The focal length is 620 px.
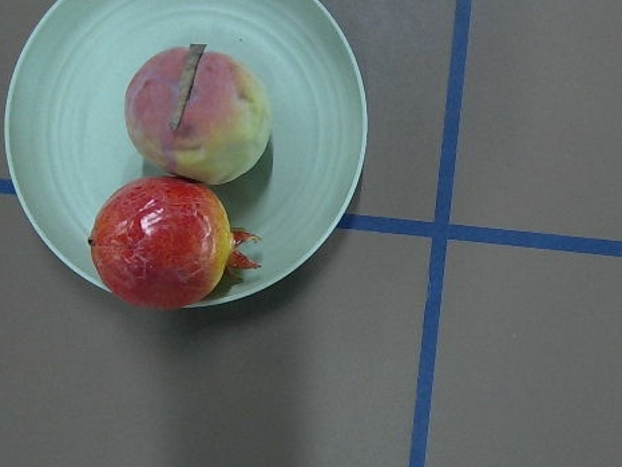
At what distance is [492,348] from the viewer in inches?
15.73

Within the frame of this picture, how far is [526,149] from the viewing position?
40.3 centimetres

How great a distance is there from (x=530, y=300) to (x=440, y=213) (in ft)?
0.266

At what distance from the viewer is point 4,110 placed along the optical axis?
0.428 m

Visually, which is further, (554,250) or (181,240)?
(554,250)

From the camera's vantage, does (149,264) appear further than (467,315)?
No

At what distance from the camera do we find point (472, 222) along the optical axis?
15.88 inches

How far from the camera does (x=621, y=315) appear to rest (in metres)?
0.395

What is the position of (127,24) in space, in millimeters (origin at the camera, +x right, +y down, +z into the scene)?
(-121, -138, 411)

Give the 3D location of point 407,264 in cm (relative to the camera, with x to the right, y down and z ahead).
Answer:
(6.4, 2.0, 40.5)

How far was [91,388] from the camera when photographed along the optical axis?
41.7 centimetres

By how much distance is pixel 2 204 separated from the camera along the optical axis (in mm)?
426

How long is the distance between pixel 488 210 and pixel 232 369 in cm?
20.0

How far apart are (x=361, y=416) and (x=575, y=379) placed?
14.1 cm

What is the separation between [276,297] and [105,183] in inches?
5.37

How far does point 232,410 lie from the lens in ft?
1.345

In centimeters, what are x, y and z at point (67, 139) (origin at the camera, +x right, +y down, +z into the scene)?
(-16.0, -6.1, 41.0)

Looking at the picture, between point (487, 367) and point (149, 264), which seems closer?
point (149, 264)

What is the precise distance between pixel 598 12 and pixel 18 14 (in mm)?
392

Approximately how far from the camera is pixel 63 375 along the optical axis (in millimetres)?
418
